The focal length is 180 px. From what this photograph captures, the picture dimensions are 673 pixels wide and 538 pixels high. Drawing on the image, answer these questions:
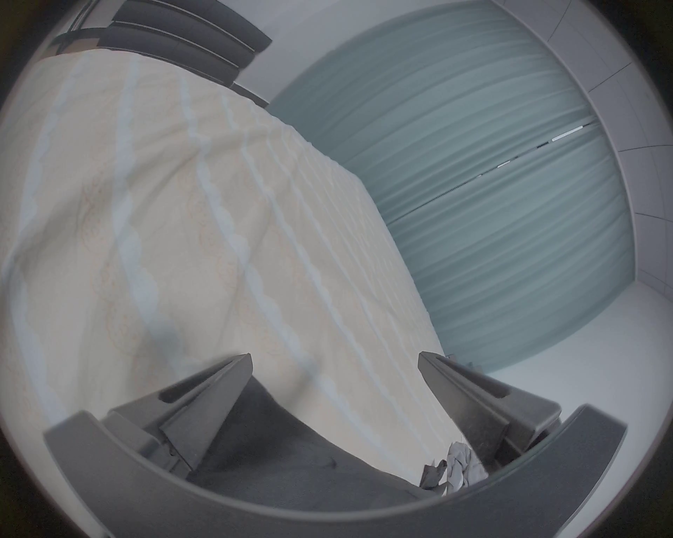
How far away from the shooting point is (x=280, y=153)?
0.278 metres

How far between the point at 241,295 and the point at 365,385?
180 millimetres

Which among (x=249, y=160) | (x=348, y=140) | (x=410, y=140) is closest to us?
(x=249, y=160)

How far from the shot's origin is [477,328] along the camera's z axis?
1.198m

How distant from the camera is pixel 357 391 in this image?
0.597 ft

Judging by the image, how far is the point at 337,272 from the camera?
0.862ft

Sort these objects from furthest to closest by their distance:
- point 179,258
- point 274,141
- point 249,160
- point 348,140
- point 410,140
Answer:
point 348,140 → point 410,140 → point 274,141 → point 249,160 → point 179,258

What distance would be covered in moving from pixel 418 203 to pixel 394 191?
188 millimetres

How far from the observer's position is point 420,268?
123.8cm

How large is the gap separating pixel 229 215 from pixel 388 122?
1.466 m

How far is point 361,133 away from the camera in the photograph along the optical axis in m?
1.177

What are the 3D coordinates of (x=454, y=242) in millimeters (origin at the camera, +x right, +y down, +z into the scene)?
(801, -187, 1094)

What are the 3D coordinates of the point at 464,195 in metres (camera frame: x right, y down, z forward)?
(0.846, -0.487, 0.995)

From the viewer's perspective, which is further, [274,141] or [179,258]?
[274,141]

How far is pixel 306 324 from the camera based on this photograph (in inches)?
6.60

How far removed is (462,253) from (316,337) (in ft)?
4.206

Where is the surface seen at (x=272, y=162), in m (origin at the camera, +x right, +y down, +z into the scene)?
(-0.097, -0.162, 0.241)

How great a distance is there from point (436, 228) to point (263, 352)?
1293mm

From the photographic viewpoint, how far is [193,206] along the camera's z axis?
114 mm

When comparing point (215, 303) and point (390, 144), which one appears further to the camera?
point (390, 144)

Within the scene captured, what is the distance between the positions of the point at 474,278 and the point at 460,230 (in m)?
0.355

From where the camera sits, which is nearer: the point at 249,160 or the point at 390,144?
the point at 249,160

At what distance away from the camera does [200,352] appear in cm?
8.3
